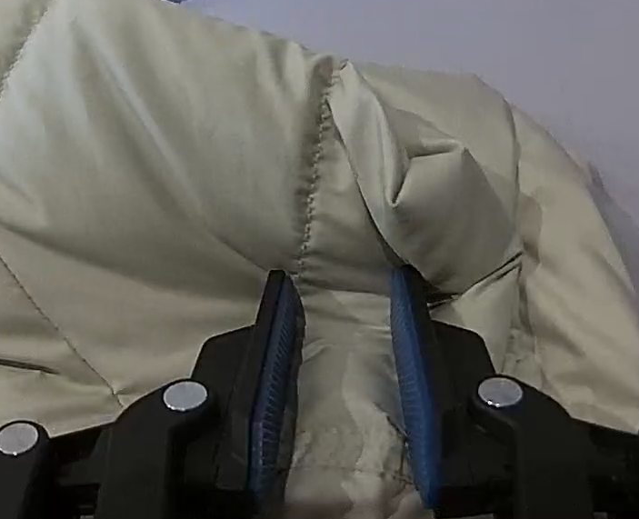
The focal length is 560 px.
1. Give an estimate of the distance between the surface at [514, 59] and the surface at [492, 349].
Roughly 0.155 m.
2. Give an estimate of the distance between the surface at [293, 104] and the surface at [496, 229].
Roughly 0.046 m.
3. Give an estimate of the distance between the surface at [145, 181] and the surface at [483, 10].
Roughly 0.188 m.
